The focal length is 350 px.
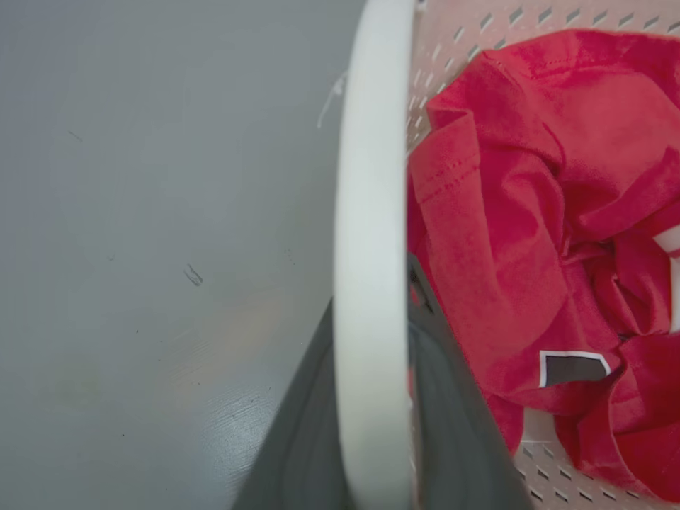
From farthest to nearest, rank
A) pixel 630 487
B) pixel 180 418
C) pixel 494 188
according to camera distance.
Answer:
pixel 180 418 → pixel 630 487 → pixel 494 188

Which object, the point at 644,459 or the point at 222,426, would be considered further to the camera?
the point at 222,426

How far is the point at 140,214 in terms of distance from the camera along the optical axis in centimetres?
38.2

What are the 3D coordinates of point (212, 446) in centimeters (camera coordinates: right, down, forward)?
(-13.0, 19.7, 36.9)

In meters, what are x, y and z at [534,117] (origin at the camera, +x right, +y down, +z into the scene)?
(0.069, -0.049, 0.116)

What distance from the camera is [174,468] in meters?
0.367

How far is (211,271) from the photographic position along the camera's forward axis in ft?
1.241

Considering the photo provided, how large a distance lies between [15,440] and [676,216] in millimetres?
571

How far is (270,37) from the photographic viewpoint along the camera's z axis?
0.390 metres

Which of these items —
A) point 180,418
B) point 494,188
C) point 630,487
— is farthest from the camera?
point 180,418

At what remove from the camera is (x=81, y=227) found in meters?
0.381

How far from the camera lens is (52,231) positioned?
14.97 inches

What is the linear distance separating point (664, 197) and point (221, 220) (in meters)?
0.364

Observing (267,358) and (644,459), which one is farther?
(267,358)

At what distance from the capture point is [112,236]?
381 millimetres

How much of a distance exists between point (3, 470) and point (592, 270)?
0.558 metres

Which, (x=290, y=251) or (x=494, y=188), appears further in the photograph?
(x=290, y=251)

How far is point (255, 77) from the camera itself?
0.388 metres

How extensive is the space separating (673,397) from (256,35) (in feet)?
1.558

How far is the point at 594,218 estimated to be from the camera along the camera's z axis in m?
0.142

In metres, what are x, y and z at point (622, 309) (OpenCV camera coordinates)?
(0.135, 0.027, 0.153)

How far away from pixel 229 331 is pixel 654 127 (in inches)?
14.66

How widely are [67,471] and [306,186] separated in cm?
38.1
